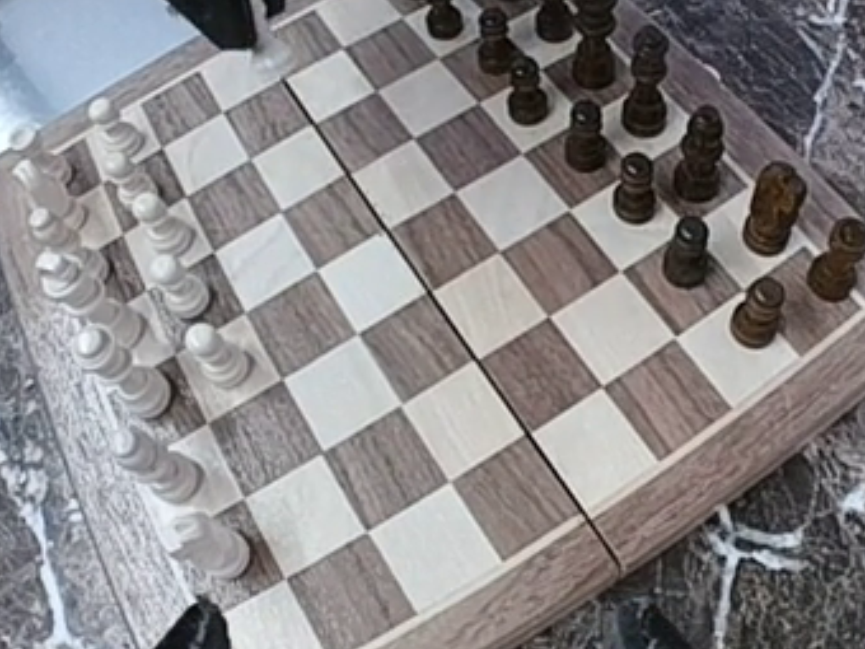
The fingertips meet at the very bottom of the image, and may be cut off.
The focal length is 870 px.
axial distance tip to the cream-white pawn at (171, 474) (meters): 0.13
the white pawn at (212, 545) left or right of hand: left
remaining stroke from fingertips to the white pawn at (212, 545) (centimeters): 11
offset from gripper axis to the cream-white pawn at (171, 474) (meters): left: 0.08, then down: 0.10
